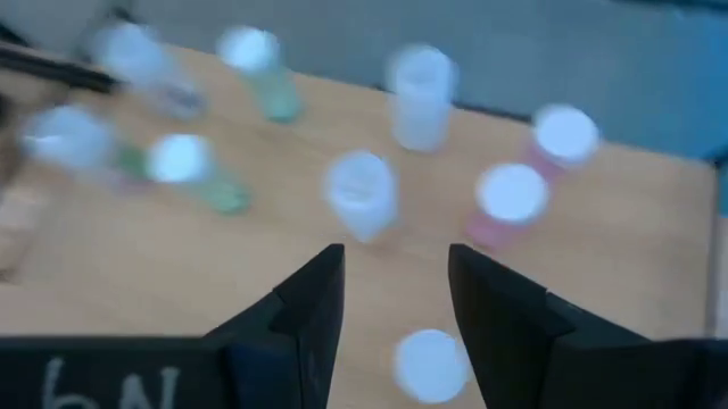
Check whether the white-capped bottle @ [430, 364] lies right of the TCP. Reply YES or NO. -> YES.
In the tool frame, what's the up/down move from the current aim to the white-capped bottle @ [430, 364]? -> Down by 5.0 centimeters.
If the hand keeps moving straight where it points, how far until the fingertips are level with the white-capped bottle @ [430, 364]? -> Roughly 1.2 centimeters.
